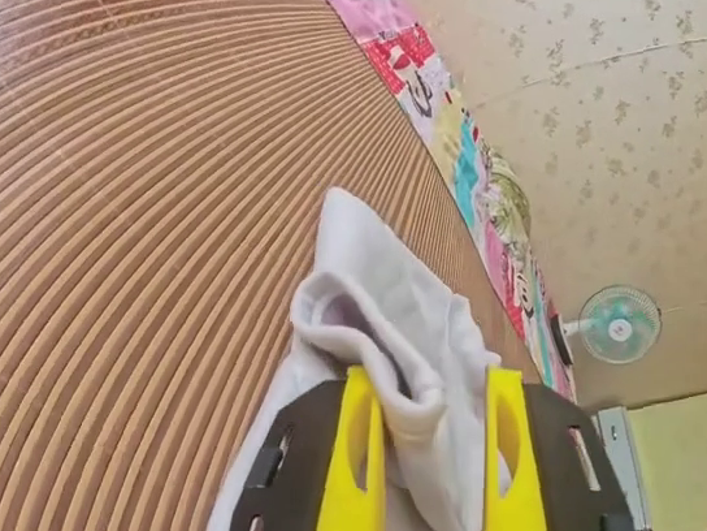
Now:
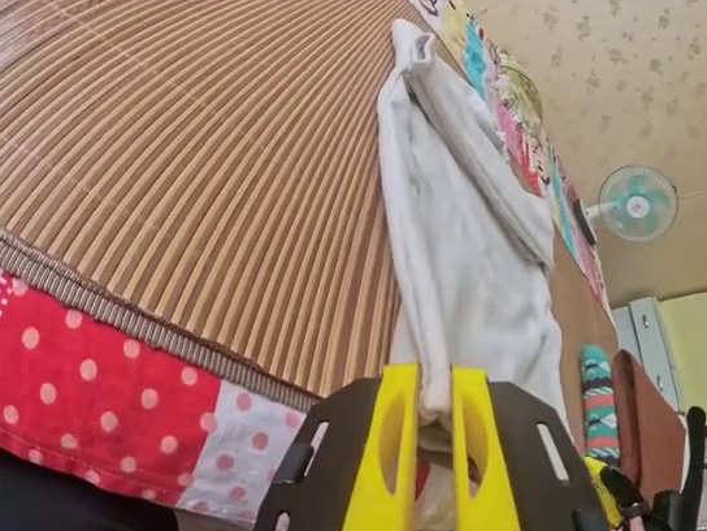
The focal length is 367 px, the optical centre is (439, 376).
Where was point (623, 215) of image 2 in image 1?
[603, 337]
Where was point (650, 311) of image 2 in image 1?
[619, 422]
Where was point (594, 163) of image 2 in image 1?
[576, 277]
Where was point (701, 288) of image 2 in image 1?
[672, 397]
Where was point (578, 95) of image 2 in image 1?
[569, 207]
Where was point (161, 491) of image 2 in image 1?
moved
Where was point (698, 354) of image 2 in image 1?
[666, 467]
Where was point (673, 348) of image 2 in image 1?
[641, 460]
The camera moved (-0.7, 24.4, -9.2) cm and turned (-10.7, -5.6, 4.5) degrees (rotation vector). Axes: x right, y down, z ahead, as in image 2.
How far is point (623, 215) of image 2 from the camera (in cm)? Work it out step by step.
Same point in image 1: (603, 337)
Lens distortion: too large to triangulate
Depth by eye ≈ 155.2 cm
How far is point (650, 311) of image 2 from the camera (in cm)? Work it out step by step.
Same point in image 1: (619, 422)
Lens distortion: too large to triangulate
Depth by eye ≈ 244.4 cm
